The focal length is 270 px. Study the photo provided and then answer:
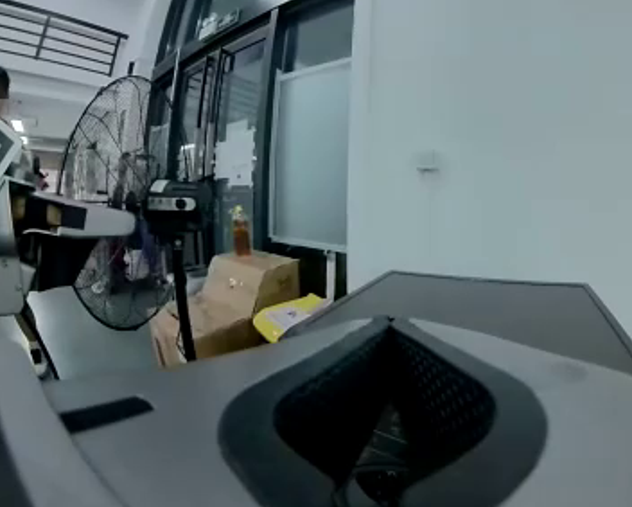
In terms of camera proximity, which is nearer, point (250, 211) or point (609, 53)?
point (609, 53)

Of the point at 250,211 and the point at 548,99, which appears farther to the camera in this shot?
the point at 250,211

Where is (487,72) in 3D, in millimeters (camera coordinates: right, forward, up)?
(611, 716, 659)

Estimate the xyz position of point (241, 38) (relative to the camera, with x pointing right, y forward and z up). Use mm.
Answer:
(-820, 2090, 1914)

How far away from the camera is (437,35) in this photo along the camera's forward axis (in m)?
0.801

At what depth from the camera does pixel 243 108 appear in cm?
216.1

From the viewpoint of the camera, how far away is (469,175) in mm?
854

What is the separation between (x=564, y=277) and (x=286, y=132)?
1887 mm

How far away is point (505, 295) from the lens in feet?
1.761

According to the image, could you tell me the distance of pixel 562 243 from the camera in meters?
0.685

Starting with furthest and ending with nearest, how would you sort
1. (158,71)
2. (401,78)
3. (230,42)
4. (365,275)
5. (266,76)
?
(158,71), (230,42), (266,76), (365,275), (401,78)

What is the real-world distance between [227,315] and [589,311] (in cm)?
145.3

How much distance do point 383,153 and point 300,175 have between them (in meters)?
0.878

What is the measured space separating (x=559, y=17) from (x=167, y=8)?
506.5 centimetres

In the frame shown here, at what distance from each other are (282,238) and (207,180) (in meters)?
1.042

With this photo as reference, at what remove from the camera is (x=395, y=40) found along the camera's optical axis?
0.923 m

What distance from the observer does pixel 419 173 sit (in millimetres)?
983

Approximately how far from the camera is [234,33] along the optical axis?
6.914ft

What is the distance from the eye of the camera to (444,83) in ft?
2.740

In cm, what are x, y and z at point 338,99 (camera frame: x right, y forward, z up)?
(10.5, 154.9, 96.4)

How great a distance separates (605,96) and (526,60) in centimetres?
32.3

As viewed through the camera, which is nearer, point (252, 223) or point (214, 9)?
point (252, 223)

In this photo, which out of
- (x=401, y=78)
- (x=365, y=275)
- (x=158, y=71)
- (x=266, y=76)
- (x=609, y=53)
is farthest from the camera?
(x=158, y=71)
